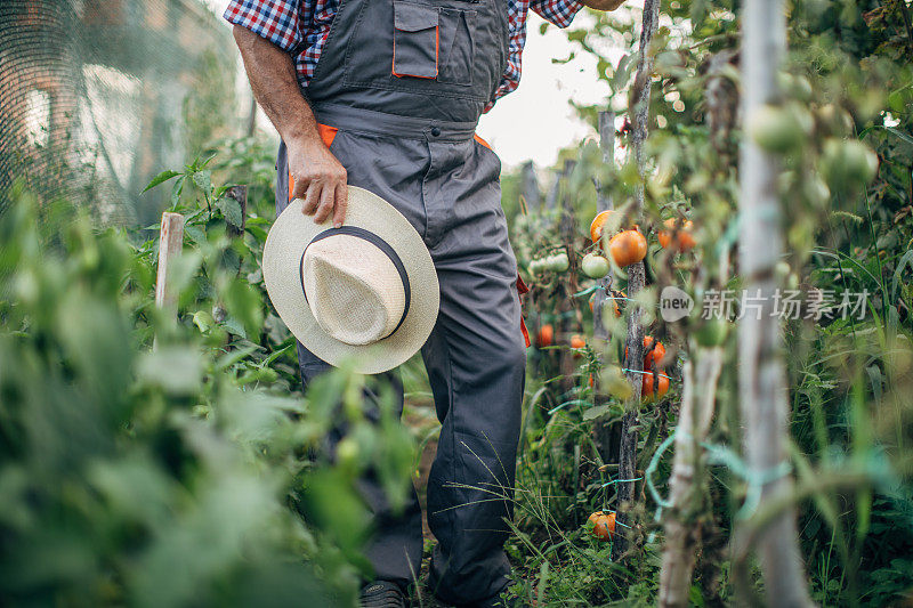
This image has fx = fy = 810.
In this image, is the straw hat narrower than 2 feet? Write 1 for yes and 0 for no.
1
Can I get the width of the hat brim, in feet? Roughly is fine.
1
Give the depth of the hat brim relative to the camera. I need it in feet. Roughly is fine.
5
Find the distance between the wooden stake @ 603,285 and the camera. I need it in feet. Roughly is fine.
5
